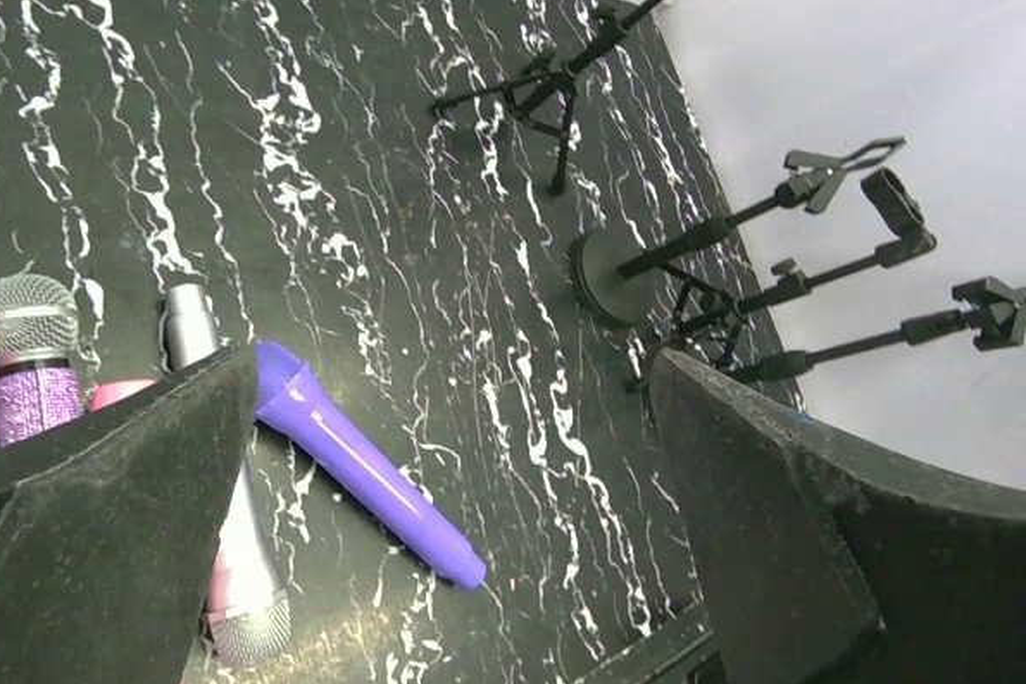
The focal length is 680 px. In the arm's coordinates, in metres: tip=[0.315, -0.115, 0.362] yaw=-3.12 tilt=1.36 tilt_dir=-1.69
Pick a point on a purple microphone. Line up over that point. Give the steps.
Purple microphone: pixel (362, 464)
Spot straight below the gripper: (144, 510)
Error right in the image ~ 0.127 m
Error up in the image ~ 0.036 m
Image right, in the arm's axes = (cos(yaw), sin(yaw)) = (cos(-3.12), sin(-3.12)) = (-1.000, -0.022)
Image up, in the arm's axes = (-sin(yaw), cos(yaw)) = (0.022, -1.000)
Move = error right * image right + error up * image up = 0.127 * (-1.000, -0.022) + 0.036 * (0.022, -1.000) = (-0.126, -0.039) m
Target = tip + move = (0.315, -0.115) + (-0.126, -0.039) = (0.189, -0.154) m
Length of the move = sqrt((-0.126)**2 + (-0.039)**2) = 0.132 m
Lined up to begin with (within 0.02 m)? 0.132 >= 0.02, so no
